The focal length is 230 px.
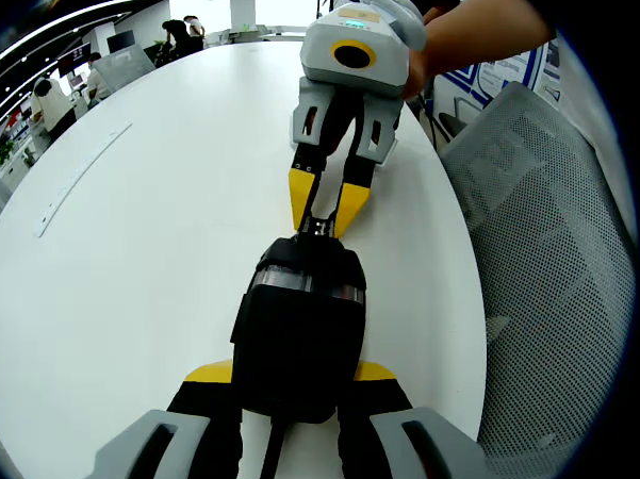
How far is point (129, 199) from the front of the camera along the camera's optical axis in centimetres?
18.9

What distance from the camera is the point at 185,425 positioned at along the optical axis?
0.04 meters

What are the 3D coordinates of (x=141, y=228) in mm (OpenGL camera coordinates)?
(-173, 13, -170)

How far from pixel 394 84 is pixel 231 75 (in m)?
0.56

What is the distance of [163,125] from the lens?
0.952 ft

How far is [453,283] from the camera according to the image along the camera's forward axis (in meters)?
0.18

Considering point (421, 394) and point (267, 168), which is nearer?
point (421, 394)

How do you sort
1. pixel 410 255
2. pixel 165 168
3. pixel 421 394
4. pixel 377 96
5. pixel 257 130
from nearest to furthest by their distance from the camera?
pixel 421 394 < pixel 377 96 < pixel 410 255 < pixel 165 168 < pixel 257 130

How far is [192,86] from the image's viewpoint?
41.9cm

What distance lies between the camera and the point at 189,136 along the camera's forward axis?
0.864 ft

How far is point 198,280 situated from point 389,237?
0.532ft

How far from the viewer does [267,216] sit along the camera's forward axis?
7.57 inches

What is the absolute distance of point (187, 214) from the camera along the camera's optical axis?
0.606 feet

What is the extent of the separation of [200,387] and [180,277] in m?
0.11

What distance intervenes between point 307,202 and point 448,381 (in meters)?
0.18

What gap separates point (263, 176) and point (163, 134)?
221 mm

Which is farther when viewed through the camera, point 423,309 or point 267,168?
point 267,168

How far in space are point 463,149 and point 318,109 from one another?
9.43 inches

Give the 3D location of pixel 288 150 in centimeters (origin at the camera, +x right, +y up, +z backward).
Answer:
(-3.6, 10.5, -25.1)

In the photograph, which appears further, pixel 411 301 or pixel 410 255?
pixel 410 255

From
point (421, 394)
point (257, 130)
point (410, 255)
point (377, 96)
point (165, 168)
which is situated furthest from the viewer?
point (257, 130)

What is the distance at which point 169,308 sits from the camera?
136 mm

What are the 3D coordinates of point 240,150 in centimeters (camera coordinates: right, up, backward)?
(-9.4, 10.8, -24.6)
